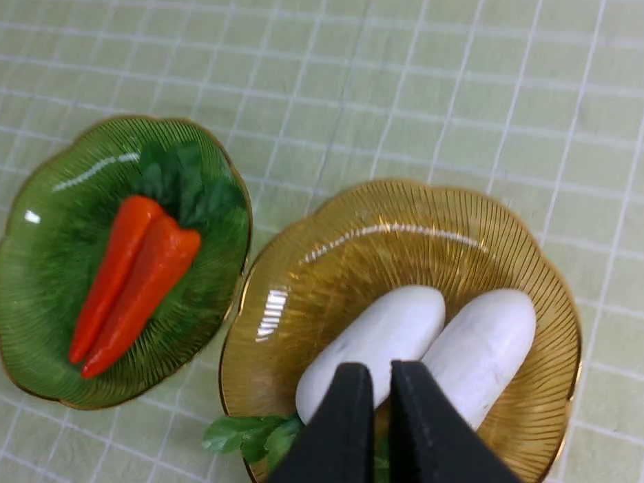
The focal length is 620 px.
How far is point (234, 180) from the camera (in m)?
0.493
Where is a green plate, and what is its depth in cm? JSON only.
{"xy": [52, 246], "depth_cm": 56.0}
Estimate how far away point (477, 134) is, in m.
0.485
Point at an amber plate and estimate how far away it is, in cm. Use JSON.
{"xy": [398, 233], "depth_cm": 45.3}
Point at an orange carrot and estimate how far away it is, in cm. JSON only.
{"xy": [141, 209], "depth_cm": 51.1}
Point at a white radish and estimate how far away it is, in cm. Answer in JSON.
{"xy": [478, 353], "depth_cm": 38.3}
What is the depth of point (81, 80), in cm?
63.0
